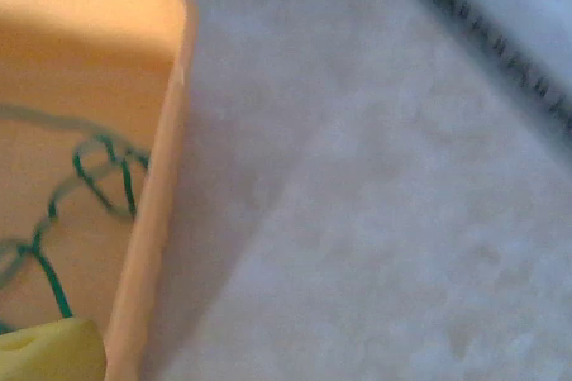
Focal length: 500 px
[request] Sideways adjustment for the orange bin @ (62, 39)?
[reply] 156 mm to the left to line up with the orange bin @ (62, 39).
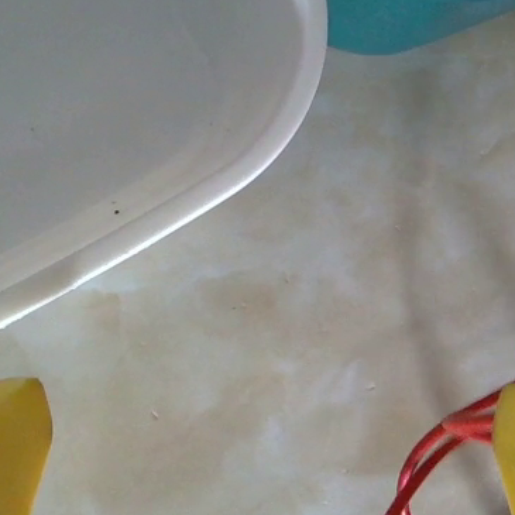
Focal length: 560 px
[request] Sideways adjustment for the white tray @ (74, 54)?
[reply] 64 mm to the left to line up with the white tray @ (74, 54).
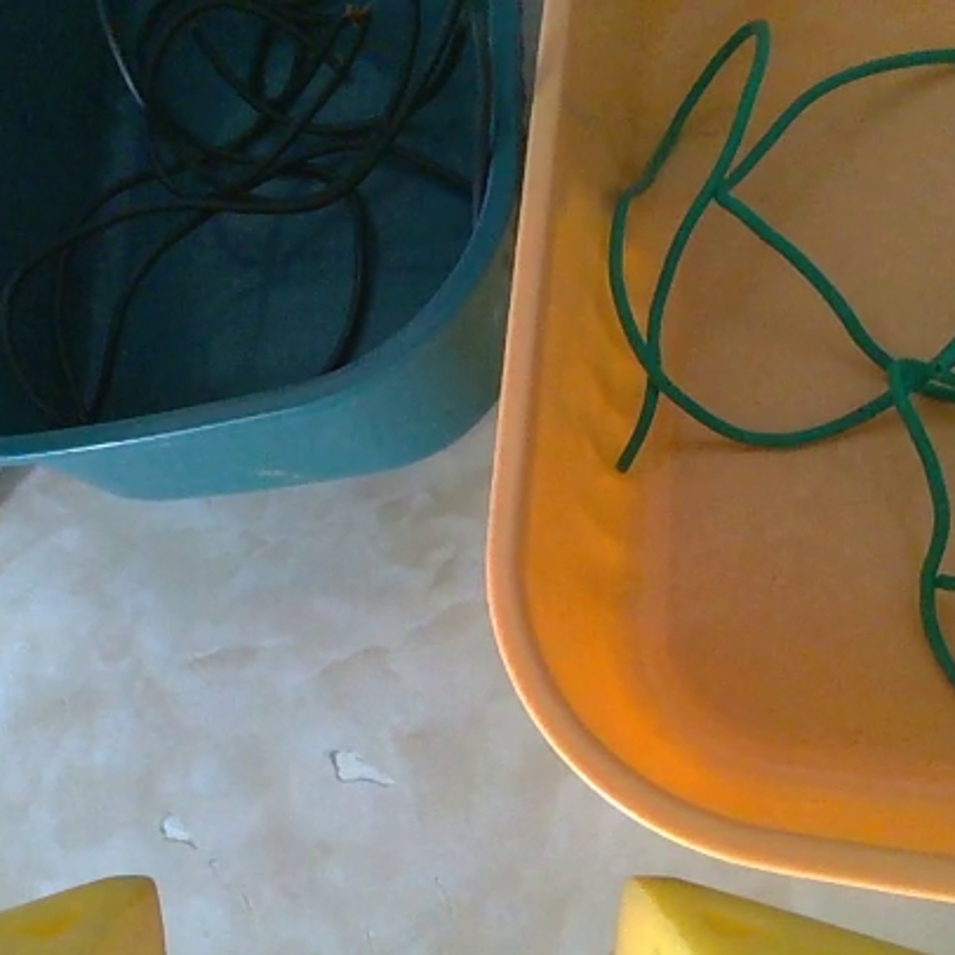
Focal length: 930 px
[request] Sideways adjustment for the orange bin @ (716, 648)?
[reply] 72 mm to the right to line up with the orange bin @ (716, 648).
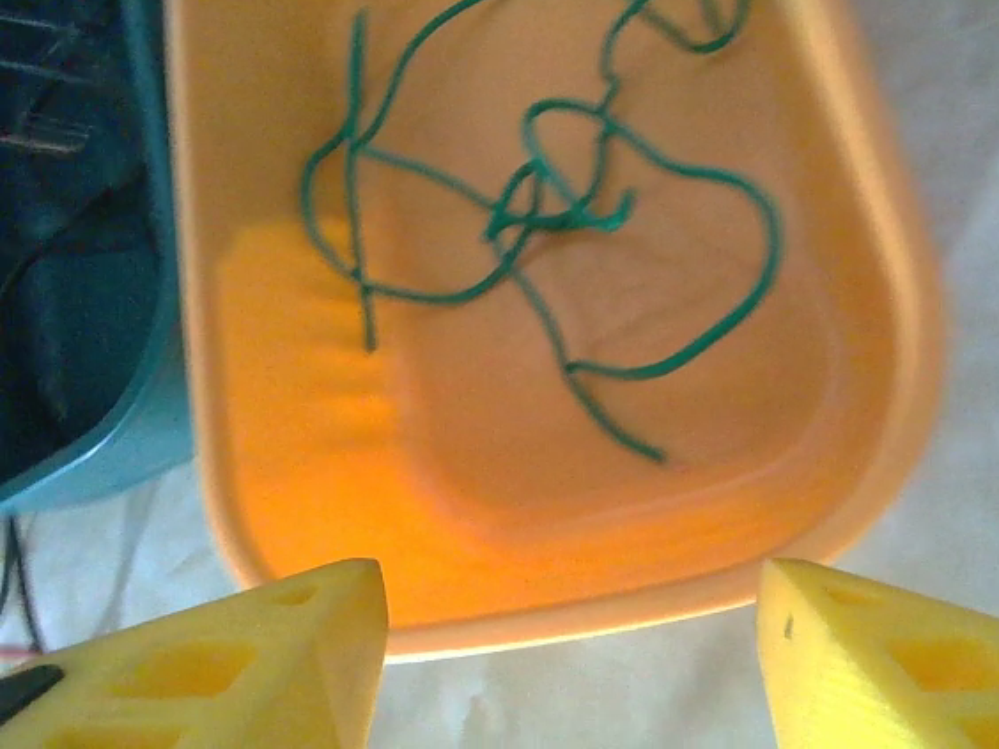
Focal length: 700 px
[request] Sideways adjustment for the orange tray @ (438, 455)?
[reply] 39 mm to the left to line up with the orange tray @ (438, 455).
